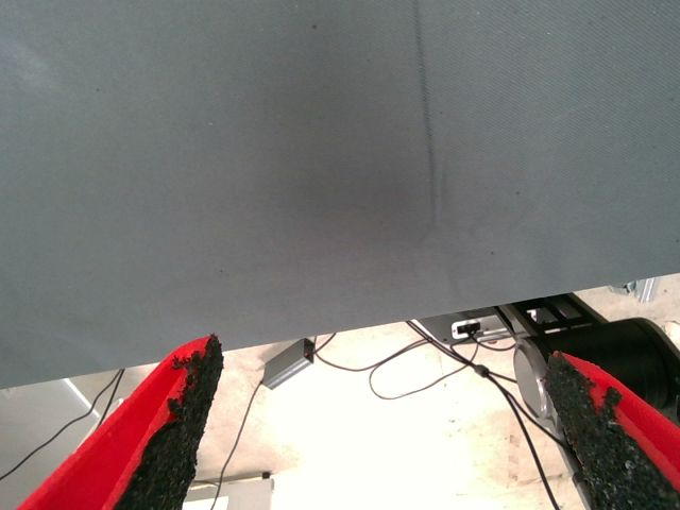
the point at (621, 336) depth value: 539 millimeters
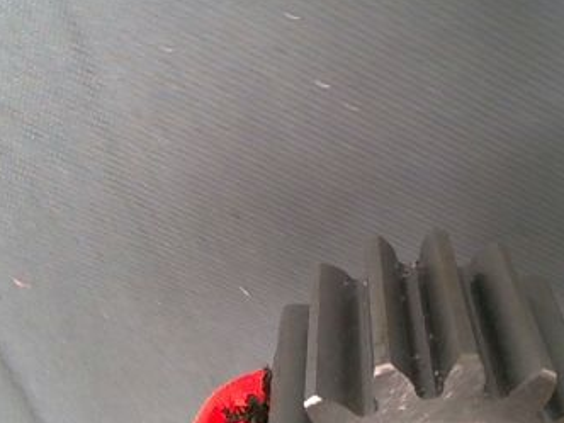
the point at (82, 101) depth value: 115 millimeters
